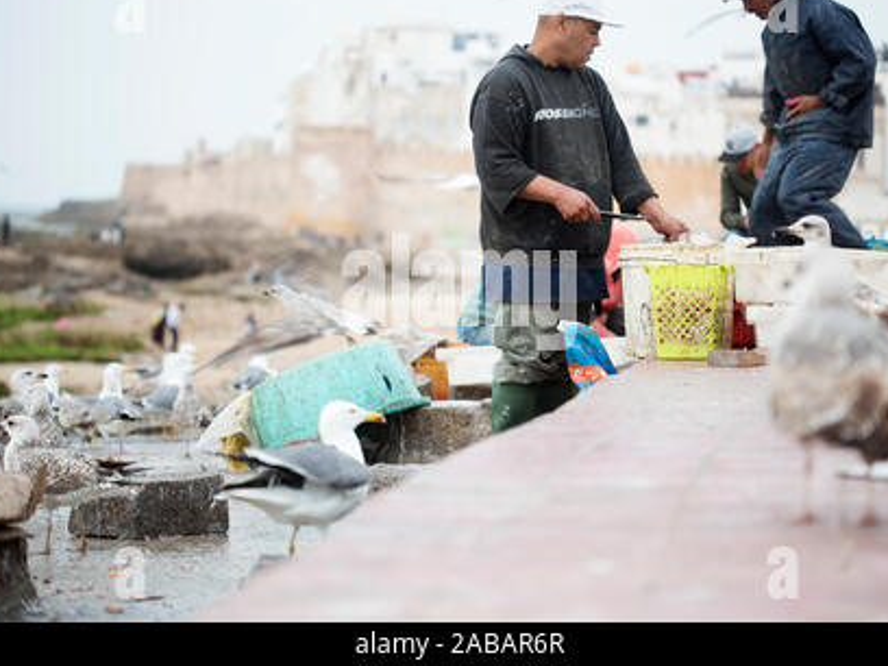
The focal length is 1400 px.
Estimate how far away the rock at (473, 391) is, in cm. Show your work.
Edge pixels: (449, 391), (492, 391)
Physical size: about 28.6 cm
Size in pixels = 492 - 449 = 43 px
Distance from the camera = focal length * physical size / size in pixels = 1400 * 28.6 / 43 = 931.2 cm
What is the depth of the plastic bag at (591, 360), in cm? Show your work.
Edge pixels: (562, 321), (593, 385)
Physical size: about 28.6 cm
Size in pixels = sqrt((593 - 562)^2 + (385 - 321)^2) = 71 px
Distance from the camera = focal length * physical size / size in pixels = 1400 * 28.6 / 71 = 563.9 cm
